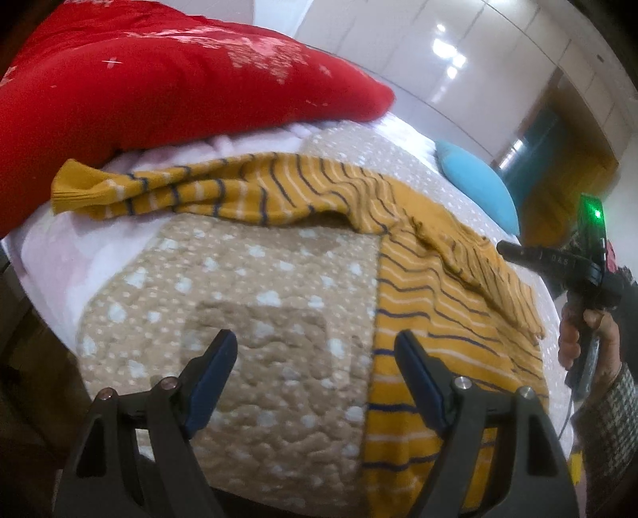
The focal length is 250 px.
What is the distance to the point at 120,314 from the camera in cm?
10.6

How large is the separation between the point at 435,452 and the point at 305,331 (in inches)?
5.26

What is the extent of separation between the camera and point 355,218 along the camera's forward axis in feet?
0.806

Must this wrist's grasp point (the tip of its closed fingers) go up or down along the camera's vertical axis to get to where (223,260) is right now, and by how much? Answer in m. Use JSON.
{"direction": "up", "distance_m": 0.039}

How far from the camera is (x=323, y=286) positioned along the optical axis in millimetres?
192

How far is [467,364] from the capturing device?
18.8 cm

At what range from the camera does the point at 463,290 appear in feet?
0.922

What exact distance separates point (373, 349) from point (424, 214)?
28.5 cm

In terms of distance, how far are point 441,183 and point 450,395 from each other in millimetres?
617

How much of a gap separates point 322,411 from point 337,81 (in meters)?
0.512

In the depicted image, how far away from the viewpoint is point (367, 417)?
13.1cm

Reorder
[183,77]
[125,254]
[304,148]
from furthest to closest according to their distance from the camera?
[304,148] → [183,77] → [125,254]

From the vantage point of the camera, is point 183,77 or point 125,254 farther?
point 183,77

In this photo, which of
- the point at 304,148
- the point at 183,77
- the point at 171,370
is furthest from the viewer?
the point at 304,148

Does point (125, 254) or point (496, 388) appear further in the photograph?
point (496, 388)

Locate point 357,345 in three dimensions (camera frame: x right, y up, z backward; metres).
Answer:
(0.029, -0.056, -0.167)

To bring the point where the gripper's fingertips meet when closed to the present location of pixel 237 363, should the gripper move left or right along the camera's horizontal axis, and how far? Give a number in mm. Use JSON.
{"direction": "left", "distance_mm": 44}

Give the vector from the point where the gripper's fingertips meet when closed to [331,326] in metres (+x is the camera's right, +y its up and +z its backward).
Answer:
(0.010, -0.007, -0.037)

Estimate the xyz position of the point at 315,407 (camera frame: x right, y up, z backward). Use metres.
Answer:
(-0.001, -0.082, -0.126)

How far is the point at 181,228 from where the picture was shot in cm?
16.4

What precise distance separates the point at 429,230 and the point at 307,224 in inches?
7.65

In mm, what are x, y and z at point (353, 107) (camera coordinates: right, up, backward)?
(88, 382, -494)

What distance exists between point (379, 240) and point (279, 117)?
9.63 inches

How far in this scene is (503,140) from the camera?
4.989 feet

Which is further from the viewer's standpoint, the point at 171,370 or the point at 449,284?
the point at 449,284

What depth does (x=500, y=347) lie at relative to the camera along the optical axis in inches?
8.84

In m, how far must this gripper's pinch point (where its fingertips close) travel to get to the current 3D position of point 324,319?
0.040
